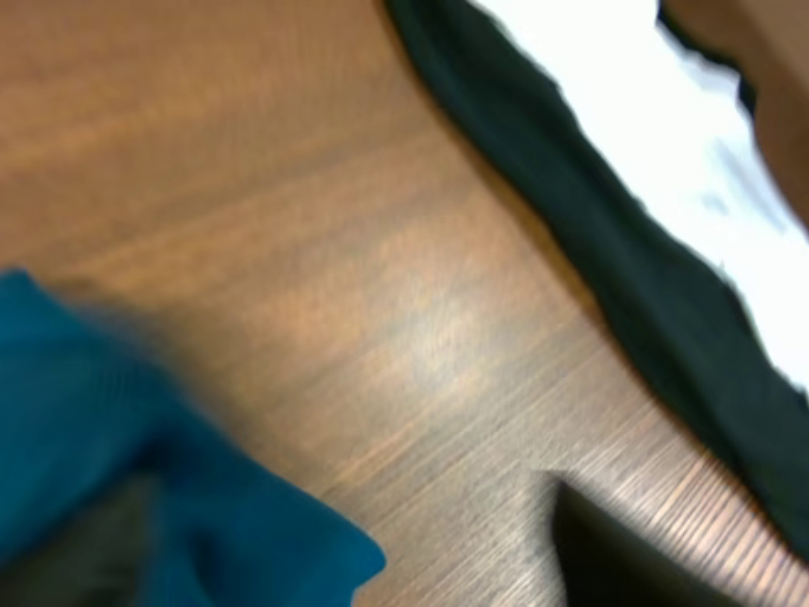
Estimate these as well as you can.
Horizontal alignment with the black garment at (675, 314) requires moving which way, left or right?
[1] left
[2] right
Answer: [2] right
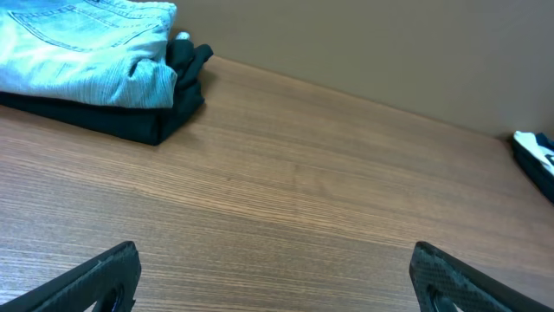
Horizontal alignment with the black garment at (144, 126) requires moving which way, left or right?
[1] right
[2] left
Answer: [2] left
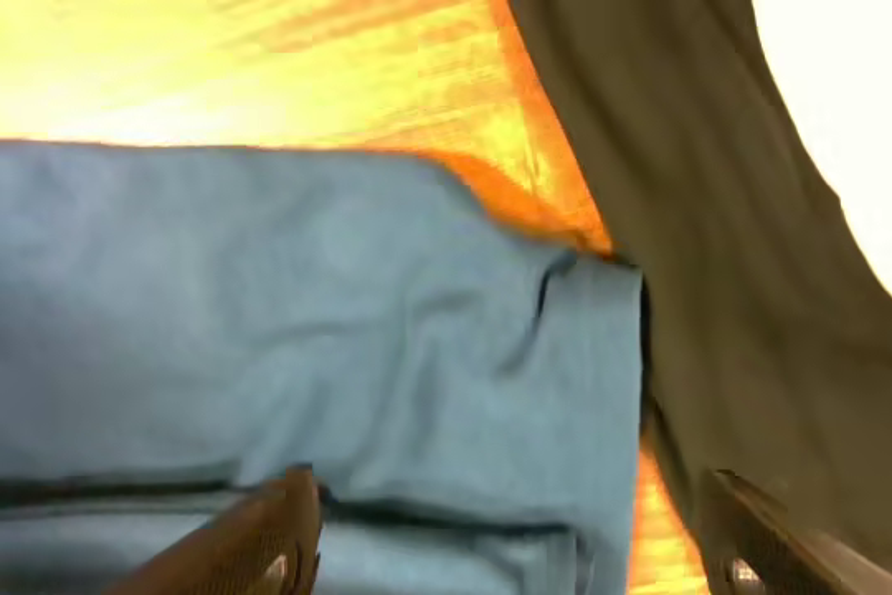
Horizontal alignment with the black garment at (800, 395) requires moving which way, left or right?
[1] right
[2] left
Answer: [1] right
